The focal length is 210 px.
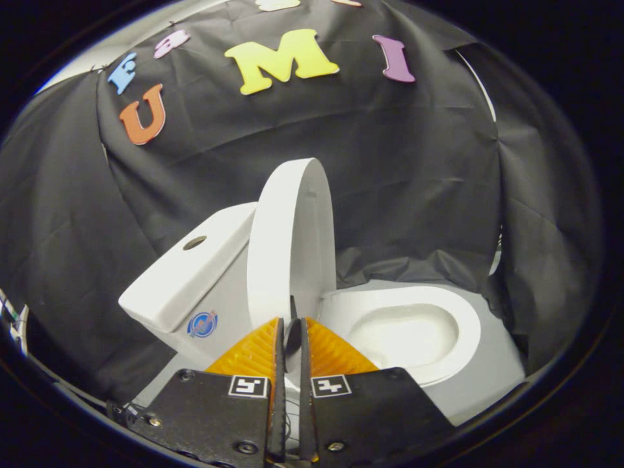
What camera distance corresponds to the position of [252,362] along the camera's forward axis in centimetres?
8.2

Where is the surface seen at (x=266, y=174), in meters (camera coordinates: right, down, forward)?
(-0.202, -0.308, 0.892)

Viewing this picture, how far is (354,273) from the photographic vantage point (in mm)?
1222

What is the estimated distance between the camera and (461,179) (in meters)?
0.775

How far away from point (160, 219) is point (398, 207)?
52.23 inches

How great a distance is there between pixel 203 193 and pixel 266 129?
19.11 inches

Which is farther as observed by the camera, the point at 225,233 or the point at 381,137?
the point at 381,137

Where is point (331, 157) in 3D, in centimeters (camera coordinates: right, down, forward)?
(8.7, -37.5, 84.3)

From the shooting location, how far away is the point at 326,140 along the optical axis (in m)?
0.794

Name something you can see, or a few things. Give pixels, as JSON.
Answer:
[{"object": "raised lid", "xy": [292, 240]}]

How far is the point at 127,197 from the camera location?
0.866 meters

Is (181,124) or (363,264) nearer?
(181,124)

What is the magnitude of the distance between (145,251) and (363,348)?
1.328 meters

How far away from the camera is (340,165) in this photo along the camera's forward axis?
34.11 inches

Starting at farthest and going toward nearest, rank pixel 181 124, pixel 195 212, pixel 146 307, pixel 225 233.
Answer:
pixel 195 212 → pixel 181 124 → pixel 225 233 → pixel 146 307

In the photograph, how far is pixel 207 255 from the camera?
0.275 meters

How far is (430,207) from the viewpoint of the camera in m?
0.919

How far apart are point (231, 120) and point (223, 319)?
0.878 meters
